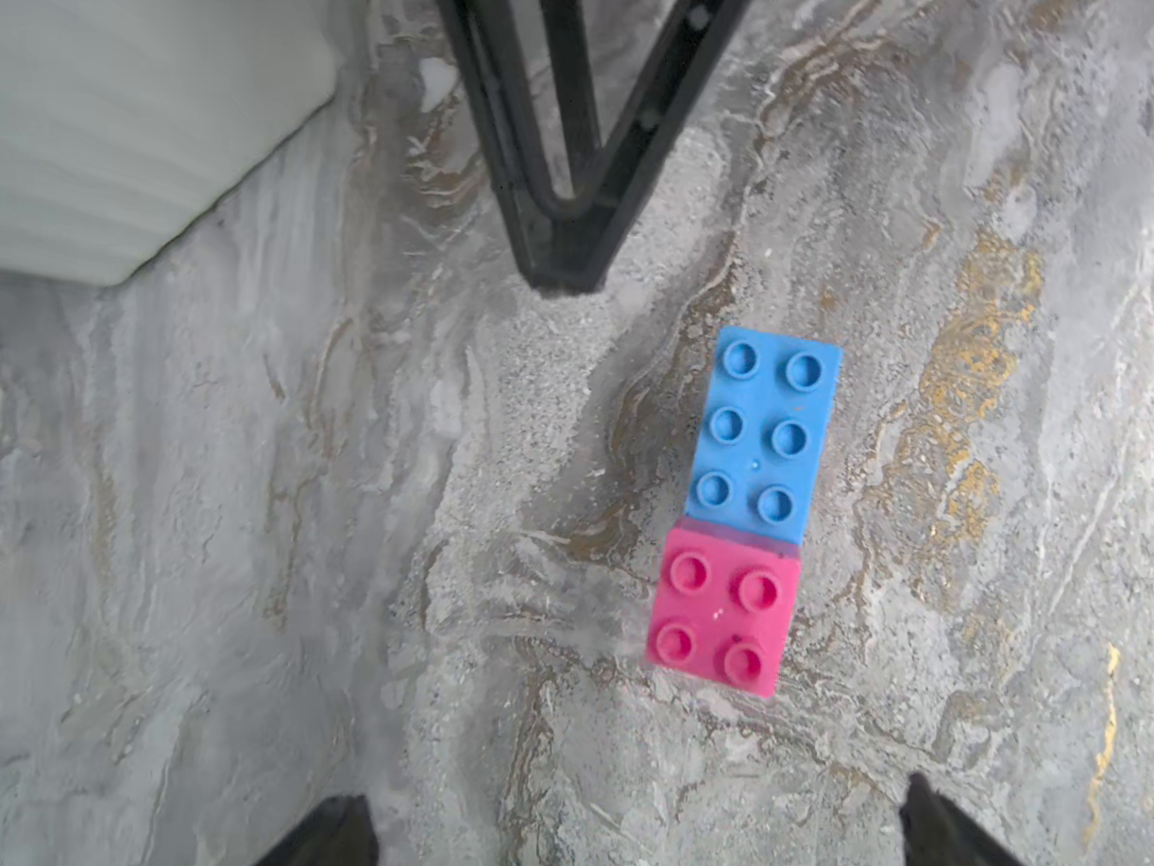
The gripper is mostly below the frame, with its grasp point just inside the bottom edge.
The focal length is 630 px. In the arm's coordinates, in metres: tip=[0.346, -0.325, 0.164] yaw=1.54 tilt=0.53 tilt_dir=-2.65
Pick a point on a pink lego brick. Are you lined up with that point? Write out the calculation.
Pink lego brick: at (724, 598)
Going straight down, the gripper lands at: (753, 611)
Gap right in the image ≈ 0.004 m
Gap up in the image ≈ 0.024 m
Image right, in the arm's axes = (cos(yaw), sin(yaw)) = (cos(1.54), sin(1.54)) = (0.031, 1.000)
Image up, in the arm's axes = (-sin(yaw), cos(yaw)) = (-1.000, 0.031)
Move = gap right × image right + gap up × image up = 0.004 × (0.031, 1.000) + 0.024 × (-1.000, 0.031) = (-0.024, 0.005) m
Target = tip + move = (0.346, -0.325) + (-0.024, 0.005) = (0.322, -0.320) m
Distance to move = √((-0.024)² + 0.005²) = 0.025 m
Lined up (within 0.02 m)? 0.025 ≥ 0.02, so no
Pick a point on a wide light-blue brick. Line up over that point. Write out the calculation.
Wide light-blue brick: at (775, 374)
Going straight down, the gripper lands at: (753, 611)
Gap right in the image ≈ 0.015 m
Gap up in the image ≈ 0.073 m
Image right, in the arm's axes = (cos(yaw), sin(yaw)) = (cos(1.54), sin(1.54)) = (0.031, 1.000)
Image up, in the arm's axes = (-sin(yaw), cos(yaw)) = (-1.000, 0.031)
Move = gap right × image right + gap up × image up = 0.015 × (0.031, 1.000) + 0.073 × (-1.000, 0.031) = (-0.073, 0.017) m
Target = tip + move = (0.346, -0.325) + (-0.073, 0.017) = (0.273, -0.308) m
Distance to move = √((-0.073)² + 0.017²) = 0.075 m
Lined up before moving (within 0.02 m)? 0.075 ≥ 0.02, so no
